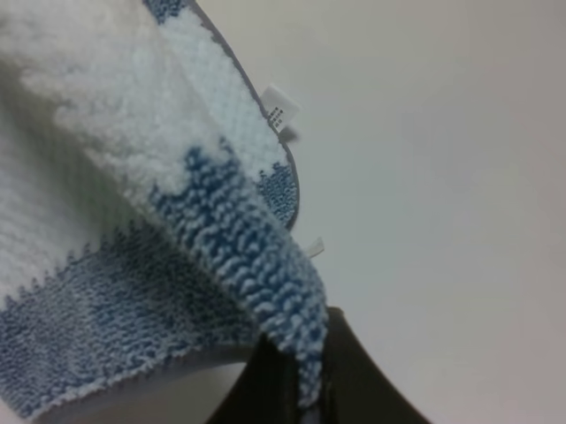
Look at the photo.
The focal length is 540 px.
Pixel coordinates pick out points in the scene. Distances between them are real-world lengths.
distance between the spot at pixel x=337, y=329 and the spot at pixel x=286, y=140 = 195 mm
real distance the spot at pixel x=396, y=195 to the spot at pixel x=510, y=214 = 78 mm
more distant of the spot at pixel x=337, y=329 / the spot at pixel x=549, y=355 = the spot at pixel x=549, y=355
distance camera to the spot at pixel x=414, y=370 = 295 mm
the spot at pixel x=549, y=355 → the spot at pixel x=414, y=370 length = 93 mm
